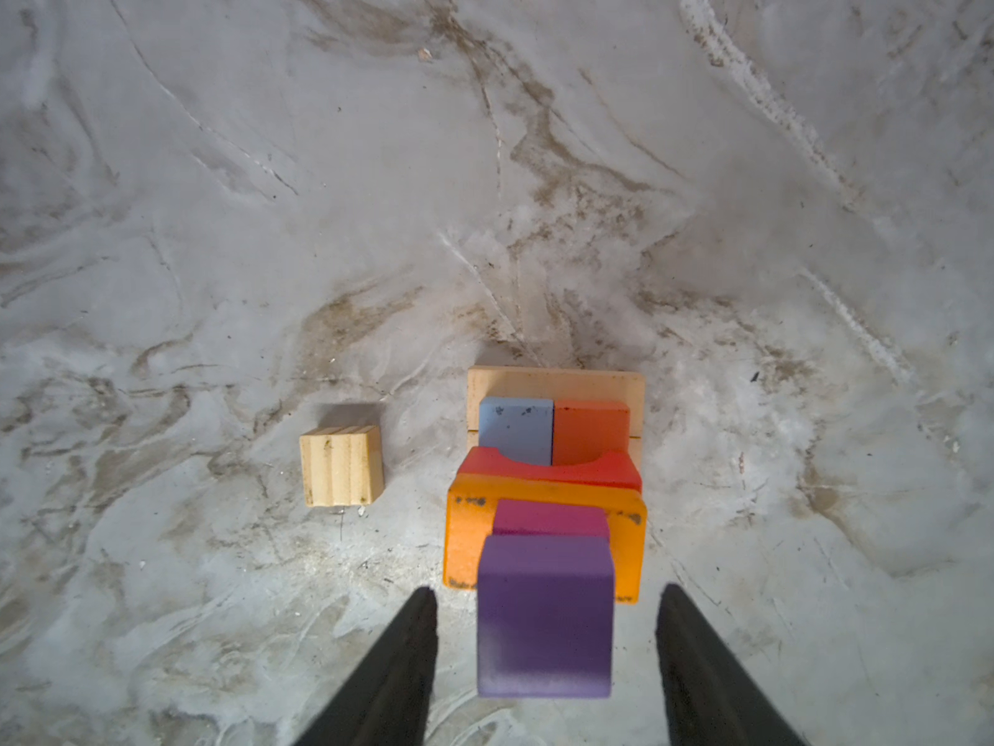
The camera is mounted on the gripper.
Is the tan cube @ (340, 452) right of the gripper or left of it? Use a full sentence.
Relative to my fingers, the tan cube @ (340, 452) is on my left.
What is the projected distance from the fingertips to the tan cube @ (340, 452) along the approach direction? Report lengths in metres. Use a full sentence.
Along the gripper's pointing direction, the tan cube @ (340, 452) lies ahead of the fingertips by 0.084 m.
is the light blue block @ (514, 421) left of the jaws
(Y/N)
Y
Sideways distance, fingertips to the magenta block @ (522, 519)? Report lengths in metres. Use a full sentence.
Lining my fingers up with the magenta block @ (522, 519) takes a sideways move of 0.006 m to the left.
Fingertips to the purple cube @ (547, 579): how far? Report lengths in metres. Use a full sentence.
The purple cube @ (547, 579) is located 0.011 m from the end effector's fingertips.
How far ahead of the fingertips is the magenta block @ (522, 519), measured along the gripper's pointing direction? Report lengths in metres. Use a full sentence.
Along where the gripper points, the separation between its tips and the magenta block @ (522, 519) is 0.020 m.
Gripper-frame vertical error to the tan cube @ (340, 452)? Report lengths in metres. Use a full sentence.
The gripper's vertical error to the tan cube @ (340, 452), expressed in its own frame, is 0.022 m down.
